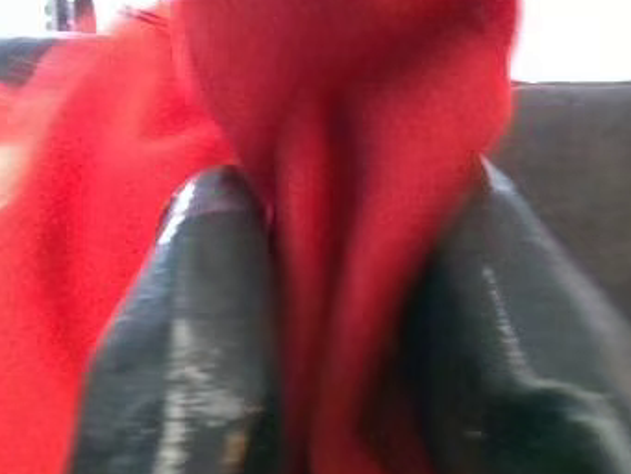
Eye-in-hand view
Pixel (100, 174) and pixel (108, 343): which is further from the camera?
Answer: pixel (100, 174)
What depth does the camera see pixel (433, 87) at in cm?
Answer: 6.5cm
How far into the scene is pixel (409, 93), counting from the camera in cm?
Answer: 6.5cm
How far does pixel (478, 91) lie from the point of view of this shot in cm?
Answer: 6.6cm
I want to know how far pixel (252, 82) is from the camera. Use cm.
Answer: 7.0cm
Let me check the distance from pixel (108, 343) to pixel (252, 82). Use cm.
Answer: 2.7cm
